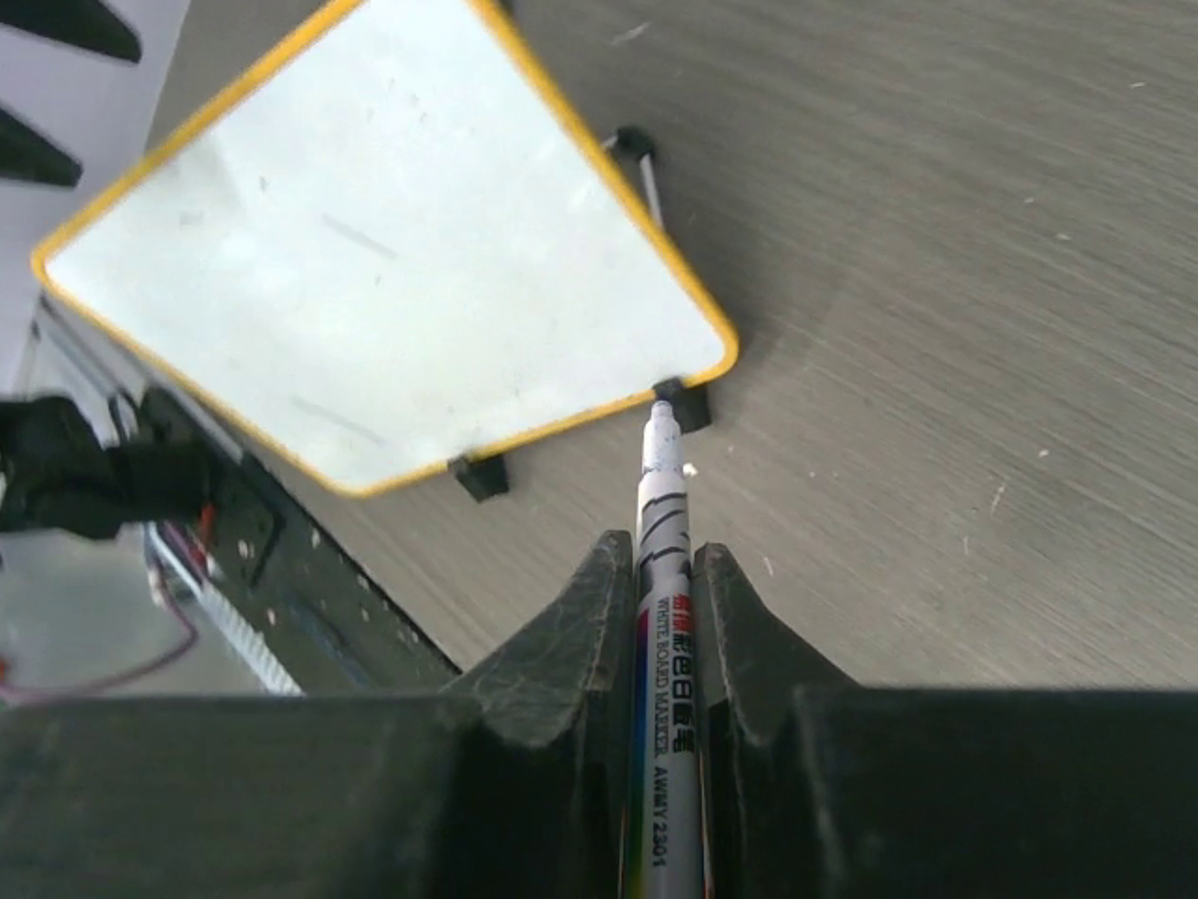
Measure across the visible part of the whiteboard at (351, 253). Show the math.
Actual span ≈ 21.3 cm
Edges: (228, 90), (500, 450)
Span in the image = √((500 - 228)² + (450 - 90)²) = 451 px
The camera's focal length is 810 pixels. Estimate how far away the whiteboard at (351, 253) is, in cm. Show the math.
Distance = focal length · actual span / span in the image = 810 · 21.3 / 451 = 38.3 cm
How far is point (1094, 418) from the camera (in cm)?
33.2
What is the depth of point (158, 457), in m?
0.581
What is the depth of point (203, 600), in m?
0.632
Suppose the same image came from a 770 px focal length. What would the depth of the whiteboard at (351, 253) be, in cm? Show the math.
Distance = focal length · actual span / span in the image = 770 · 21.3 / 451 = 36.4 cm
